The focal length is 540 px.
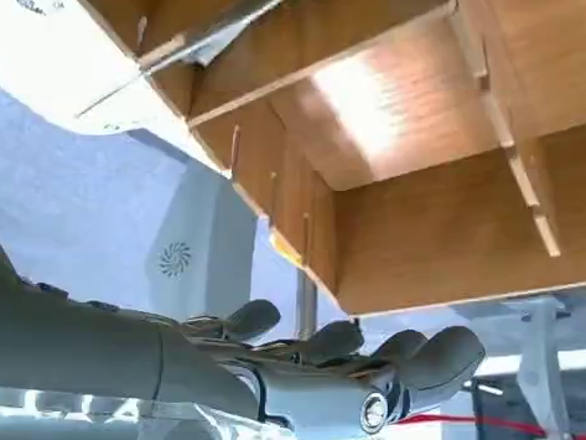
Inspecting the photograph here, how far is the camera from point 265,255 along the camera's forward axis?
2.767 meters

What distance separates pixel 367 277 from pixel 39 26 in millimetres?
181

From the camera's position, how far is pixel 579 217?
194mm

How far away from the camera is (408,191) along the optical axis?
0.244m

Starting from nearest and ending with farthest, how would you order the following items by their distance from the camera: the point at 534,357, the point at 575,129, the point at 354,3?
the point at 354,3, the point at 575,129, the point at 534,357

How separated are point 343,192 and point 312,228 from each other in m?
0.032

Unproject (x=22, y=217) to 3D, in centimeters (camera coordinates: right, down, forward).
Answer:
(-125.2, -1.2, 255.1)

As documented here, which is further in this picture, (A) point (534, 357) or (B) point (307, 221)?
(A) point (534, 357)

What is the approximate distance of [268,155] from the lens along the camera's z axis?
228mm

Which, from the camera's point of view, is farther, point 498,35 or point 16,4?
point 16,4

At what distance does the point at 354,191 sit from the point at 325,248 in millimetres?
33

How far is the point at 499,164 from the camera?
222mm

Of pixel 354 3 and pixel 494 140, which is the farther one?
pixel 494 140

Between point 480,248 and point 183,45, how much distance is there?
5.33 inches

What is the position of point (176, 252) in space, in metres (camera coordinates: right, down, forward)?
(-0.296, 0.083, 1.395)

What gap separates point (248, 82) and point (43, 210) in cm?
254.9

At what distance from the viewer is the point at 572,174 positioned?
0.201 meters

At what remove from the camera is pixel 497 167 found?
222 mm

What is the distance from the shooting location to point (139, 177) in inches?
85.67

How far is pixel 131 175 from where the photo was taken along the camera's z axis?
7.088 feet

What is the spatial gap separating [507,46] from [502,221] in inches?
2.66

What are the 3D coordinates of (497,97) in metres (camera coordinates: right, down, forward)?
(0.060, -0.036, 0.155)

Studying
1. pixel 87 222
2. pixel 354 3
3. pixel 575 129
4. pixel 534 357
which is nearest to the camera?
pixel 354 3
